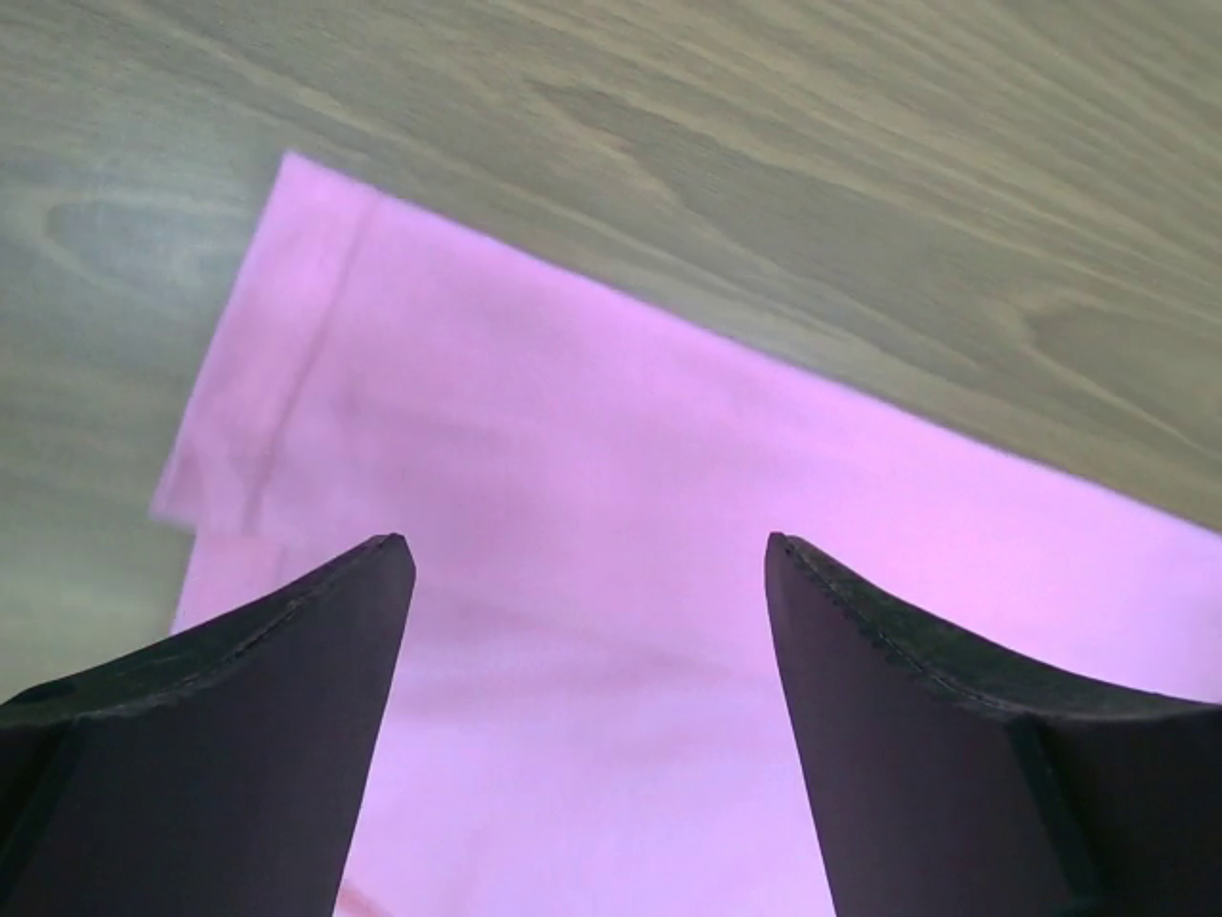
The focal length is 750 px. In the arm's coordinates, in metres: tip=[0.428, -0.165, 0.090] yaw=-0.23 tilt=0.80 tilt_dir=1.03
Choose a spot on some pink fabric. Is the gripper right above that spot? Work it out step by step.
Pink fabric: at (587, 463)
Going straight down, the gripper lands at: (517, 488)
Offset right in the picture: about 0.022 m
Offset up in the picture: about 0.007 m
Picture right, in the arm's axes = (cos(yaw), sin(yaw)) = (cos(-0.23), sin(-0.23)) = (0.974, -0.228)
Picture up, in the arm's axes = (-sin(yaw), cos(yaw)) = (0.228, 0.974)
Move = offset right * picture right + offset up * picture up = 0.022 * (0.974, -0.228) + 0.007 * (0.228, 0.974) = (0.023, 0.002) m
Target = tip + move = (0.428, -0.165) + (0.023, 0.002) = (0.451, -0.163) m
Length of the move = sqrt(0.023^2 + 0.002^2) = 0.023 m
Lined up (within 0.02 m)? 0.023 >= 0.02, so no
